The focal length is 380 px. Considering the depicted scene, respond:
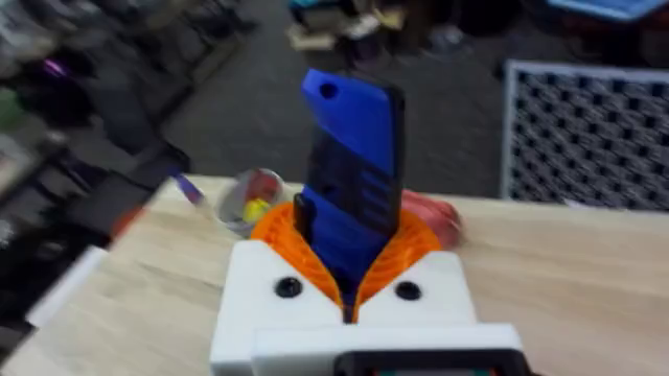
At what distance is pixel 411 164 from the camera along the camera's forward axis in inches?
86.87

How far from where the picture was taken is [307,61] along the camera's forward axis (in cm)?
369.1

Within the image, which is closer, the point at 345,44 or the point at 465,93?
the point at 465,93

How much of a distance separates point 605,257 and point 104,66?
160.71 inches

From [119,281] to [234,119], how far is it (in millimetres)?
2690

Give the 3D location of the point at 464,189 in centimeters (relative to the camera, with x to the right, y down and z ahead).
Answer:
(63.7, 3.6, 194.5)

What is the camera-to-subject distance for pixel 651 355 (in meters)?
0.43

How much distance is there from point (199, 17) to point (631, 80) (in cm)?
459.8

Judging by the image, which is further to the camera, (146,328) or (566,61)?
(566,61)

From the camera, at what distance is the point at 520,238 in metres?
0.59

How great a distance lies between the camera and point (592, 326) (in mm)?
469

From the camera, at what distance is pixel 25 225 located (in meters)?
2.31

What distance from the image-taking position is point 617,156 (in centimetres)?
127.6

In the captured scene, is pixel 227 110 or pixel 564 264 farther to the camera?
pixel 227 110

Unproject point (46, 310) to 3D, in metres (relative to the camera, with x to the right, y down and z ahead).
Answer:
(-0.778, 0.342, 1.016)

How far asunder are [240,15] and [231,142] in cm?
347.1

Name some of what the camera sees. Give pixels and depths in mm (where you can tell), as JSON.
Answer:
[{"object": "dark grey floor", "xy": [261, 94], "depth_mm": 3577}, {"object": "black mesh panel", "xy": [585, 132]}]

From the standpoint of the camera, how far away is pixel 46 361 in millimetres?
734
